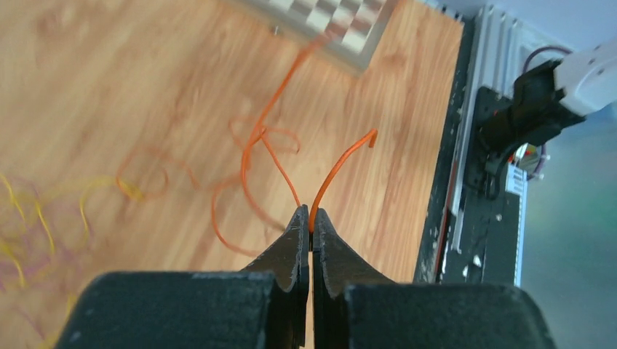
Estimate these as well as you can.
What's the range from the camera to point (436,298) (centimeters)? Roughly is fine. 3 centimeters.
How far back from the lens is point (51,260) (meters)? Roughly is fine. 0.32 meters.
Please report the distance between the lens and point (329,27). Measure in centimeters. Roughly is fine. 48 centimeters.
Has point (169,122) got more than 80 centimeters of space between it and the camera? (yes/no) No.
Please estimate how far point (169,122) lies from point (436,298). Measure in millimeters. 416 millimeters.
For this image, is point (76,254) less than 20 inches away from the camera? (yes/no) Yes.
